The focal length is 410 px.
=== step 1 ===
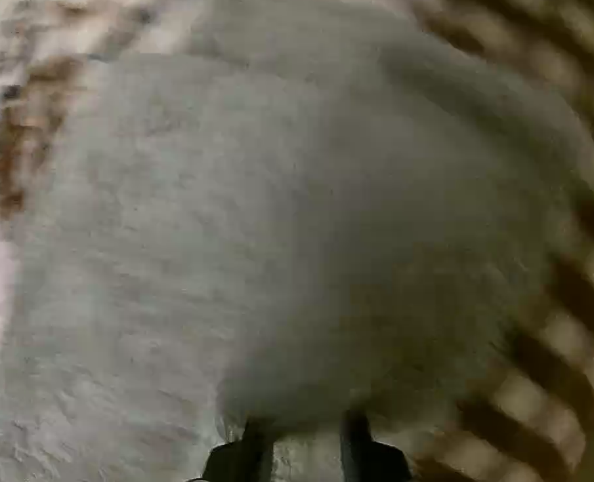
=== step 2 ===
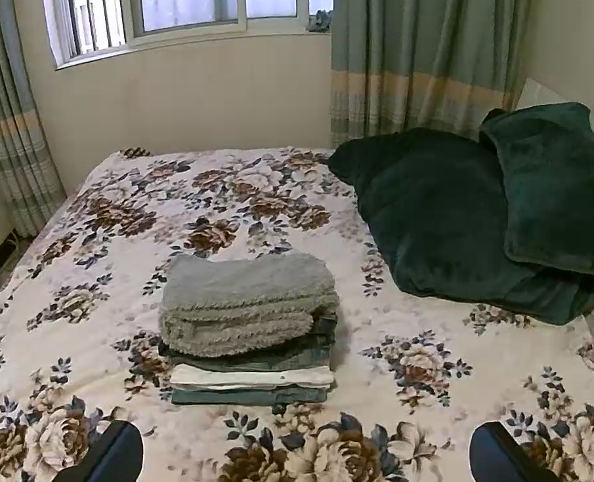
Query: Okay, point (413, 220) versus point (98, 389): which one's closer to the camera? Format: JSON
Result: {"result": "point (98, 389)"}
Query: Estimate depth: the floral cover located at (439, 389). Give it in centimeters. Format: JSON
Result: {"result_cm": 79.3}
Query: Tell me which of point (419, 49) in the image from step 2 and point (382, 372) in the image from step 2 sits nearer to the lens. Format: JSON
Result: {"result": "point (382, 372) in the image from step 2"}
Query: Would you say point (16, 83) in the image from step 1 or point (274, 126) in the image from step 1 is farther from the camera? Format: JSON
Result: {"result": "point (16, 83) in the image from step 1"}
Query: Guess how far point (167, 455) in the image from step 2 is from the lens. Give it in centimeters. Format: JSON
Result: {"result_cm": 66.7}
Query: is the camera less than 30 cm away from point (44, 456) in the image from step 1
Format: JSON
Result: {"result": true}
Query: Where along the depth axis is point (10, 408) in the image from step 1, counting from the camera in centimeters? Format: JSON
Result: {"result_cm": 18.3}
